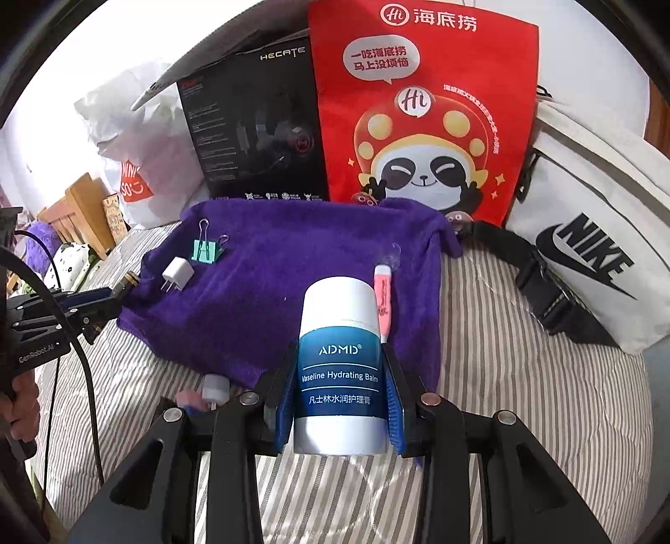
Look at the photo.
object width the balm tube:
33 millimetres
